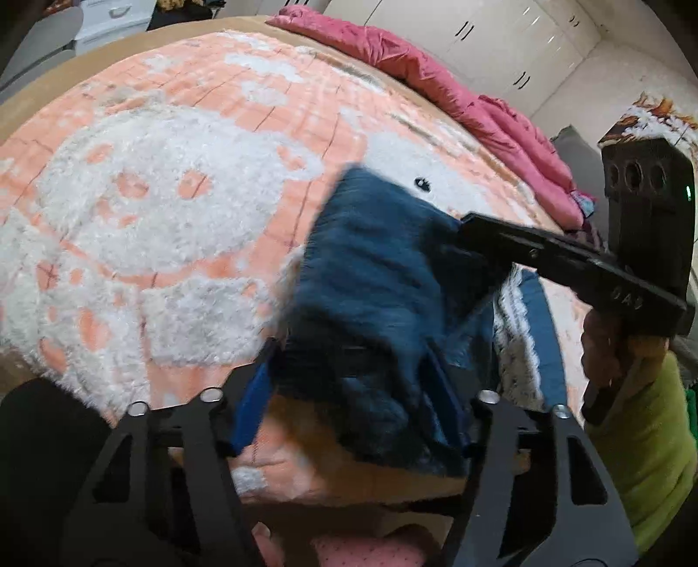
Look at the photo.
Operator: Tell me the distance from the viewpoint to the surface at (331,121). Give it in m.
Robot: 0.293 m
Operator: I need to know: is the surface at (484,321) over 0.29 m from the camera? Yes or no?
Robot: No
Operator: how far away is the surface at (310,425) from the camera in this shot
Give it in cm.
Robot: 12.5 cm
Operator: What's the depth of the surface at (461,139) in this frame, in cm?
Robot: 59.0 cm
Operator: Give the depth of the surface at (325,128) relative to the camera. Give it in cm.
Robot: 27.6 cm
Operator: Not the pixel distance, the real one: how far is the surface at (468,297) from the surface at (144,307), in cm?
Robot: 16.9 cm
